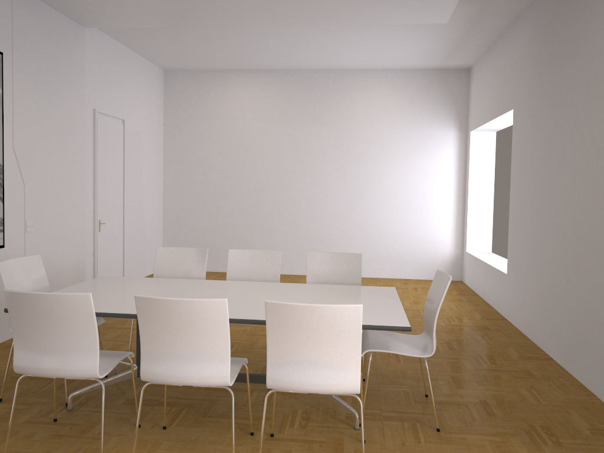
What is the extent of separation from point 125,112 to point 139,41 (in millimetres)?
1035

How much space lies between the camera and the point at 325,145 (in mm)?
8873

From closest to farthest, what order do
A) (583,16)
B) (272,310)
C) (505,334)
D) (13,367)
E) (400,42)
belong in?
1. (272,310)
2. (13,367)
3. (583,16)
4. (505,334)
5. (400,42)

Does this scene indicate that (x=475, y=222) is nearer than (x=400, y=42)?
No

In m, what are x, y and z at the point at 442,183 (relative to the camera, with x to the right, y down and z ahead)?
(2.33, -0.54, 8.69)

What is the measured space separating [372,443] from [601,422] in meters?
1.58

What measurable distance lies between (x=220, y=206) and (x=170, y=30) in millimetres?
3229

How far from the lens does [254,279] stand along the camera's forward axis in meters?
4.57

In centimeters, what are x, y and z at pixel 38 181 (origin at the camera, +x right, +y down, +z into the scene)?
(-269, -35, 533)

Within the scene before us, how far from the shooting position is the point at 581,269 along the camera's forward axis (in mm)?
4137

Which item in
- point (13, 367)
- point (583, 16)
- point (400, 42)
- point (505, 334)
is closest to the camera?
point (13, 367)

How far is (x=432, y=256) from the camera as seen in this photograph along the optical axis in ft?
28.8

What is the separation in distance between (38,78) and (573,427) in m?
5.54

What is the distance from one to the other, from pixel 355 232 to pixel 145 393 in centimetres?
564

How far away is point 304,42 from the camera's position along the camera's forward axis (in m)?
7.21

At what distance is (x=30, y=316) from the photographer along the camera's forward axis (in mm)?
2690

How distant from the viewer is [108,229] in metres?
7.18

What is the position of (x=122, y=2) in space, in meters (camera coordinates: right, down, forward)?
(-1.81, -2.15, 5.28)

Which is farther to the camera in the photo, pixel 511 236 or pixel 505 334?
pixel 511 236

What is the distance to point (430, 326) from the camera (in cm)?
351

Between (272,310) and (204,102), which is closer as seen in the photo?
(272,310)

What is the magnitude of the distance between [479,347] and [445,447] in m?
2.18

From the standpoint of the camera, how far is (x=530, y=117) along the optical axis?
5465 millimetres
